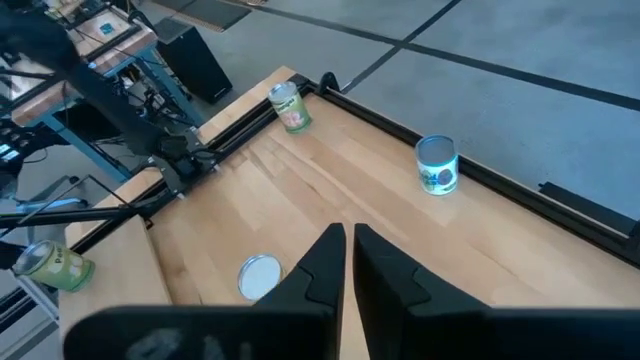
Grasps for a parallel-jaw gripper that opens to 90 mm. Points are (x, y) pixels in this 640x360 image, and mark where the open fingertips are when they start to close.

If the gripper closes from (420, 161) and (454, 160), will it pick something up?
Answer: No

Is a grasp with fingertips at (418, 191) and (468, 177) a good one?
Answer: No

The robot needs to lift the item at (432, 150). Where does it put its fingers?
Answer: [[411, 163], [463, 158]]

